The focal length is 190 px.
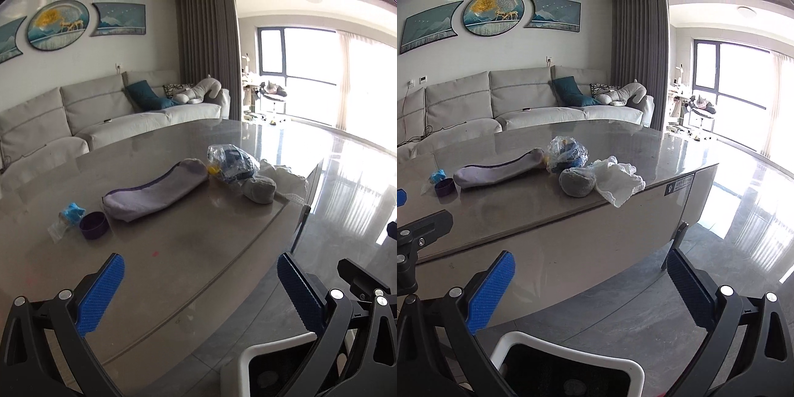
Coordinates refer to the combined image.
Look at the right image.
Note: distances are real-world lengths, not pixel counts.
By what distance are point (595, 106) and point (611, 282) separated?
5.308 feet

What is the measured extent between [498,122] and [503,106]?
0.469 metres

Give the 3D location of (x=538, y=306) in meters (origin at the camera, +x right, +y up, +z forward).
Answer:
(-0.115, -0.221, 0.327)

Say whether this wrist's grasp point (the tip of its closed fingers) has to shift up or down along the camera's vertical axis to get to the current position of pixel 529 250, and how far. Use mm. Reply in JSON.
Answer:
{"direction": "down", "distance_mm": 34}

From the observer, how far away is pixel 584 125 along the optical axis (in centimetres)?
77.0

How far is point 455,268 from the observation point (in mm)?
182

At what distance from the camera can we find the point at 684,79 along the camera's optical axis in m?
3.045

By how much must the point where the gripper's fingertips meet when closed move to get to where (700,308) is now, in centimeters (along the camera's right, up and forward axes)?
(5.1, -1.1, -6.5)

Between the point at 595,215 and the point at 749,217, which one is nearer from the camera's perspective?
the point at 595,215

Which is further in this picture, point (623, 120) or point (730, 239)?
point (623, 120)

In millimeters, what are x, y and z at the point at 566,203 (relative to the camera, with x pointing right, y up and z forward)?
(-40, -8, 260)

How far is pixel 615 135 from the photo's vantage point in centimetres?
63.3

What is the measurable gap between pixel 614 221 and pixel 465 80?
2062mm

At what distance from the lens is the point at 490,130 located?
1.129 m

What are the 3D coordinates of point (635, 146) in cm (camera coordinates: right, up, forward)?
(11.6, 15.1, 52.2)

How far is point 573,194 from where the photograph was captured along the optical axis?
10.67 inches

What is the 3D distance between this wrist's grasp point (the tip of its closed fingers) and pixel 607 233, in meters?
0.195

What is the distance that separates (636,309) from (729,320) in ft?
1.812

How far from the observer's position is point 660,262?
667mm

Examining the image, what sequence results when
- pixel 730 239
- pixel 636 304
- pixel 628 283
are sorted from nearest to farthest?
pixel 636 304
pixel 628 283
pixel 730 239

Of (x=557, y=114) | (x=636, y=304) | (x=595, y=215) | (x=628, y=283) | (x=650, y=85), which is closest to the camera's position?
(x=595, y=215)

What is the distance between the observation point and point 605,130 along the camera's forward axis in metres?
0.692

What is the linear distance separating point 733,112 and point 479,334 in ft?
14.399

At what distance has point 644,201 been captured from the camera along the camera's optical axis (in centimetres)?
33.6

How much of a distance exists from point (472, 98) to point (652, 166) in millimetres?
1874

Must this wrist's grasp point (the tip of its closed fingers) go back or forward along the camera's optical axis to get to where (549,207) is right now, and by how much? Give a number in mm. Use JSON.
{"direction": "forward", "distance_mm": 124}

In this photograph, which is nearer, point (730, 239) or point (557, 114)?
point (730, 239)
